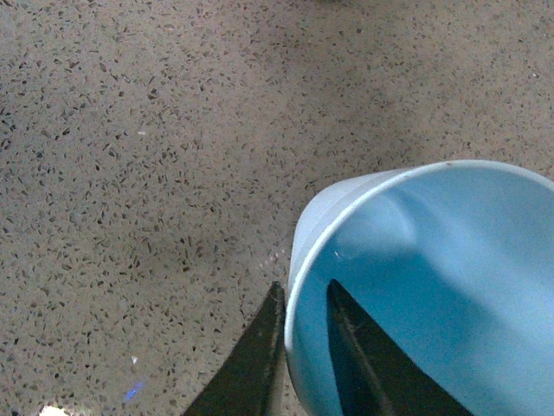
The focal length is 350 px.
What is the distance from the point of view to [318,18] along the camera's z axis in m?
0.174

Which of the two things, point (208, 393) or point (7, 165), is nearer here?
point (208, 393)

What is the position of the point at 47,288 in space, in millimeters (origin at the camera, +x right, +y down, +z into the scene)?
(-91, 30, 135)

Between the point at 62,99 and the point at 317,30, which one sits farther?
the point at 317,30

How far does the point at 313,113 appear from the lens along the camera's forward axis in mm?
167

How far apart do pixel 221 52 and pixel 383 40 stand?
3.41 inches

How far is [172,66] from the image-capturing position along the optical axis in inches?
6.14

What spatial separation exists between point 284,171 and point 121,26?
0.098 metres

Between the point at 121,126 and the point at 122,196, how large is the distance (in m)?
0.030

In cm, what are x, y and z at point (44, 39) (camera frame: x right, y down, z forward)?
(-9.9, -7.4, 14.6)

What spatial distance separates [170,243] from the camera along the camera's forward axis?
0.480ft

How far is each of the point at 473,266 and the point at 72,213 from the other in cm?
15.6

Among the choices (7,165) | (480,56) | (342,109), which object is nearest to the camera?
(7,165)

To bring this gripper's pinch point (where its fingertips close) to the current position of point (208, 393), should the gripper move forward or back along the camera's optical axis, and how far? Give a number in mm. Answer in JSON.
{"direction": "back", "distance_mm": 40}

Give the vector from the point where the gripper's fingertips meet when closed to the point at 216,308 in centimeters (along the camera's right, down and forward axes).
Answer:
(-3.4, 1.9, 4.7)

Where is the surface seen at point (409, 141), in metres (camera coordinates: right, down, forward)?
(0.068, -0.036, 0.177)

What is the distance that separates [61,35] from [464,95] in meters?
0.200

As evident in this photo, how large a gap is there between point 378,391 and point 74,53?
0.170m

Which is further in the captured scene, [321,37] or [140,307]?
[321,37]

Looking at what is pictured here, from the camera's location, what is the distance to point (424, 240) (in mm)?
146

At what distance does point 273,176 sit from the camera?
6.28 inches

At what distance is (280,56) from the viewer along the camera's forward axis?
0.167 m

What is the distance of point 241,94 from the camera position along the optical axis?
16.1 cm

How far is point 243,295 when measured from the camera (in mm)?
150

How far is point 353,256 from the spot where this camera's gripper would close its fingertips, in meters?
0.062

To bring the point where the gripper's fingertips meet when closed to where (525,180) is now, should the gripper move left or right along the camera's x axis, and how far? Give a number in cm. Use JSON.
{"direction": "right", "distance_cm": 4.6}

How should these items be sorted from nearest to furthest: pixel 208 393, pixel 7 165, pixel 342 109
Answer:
pixel 208 393 < pixel 7 165 < pixel 342 109
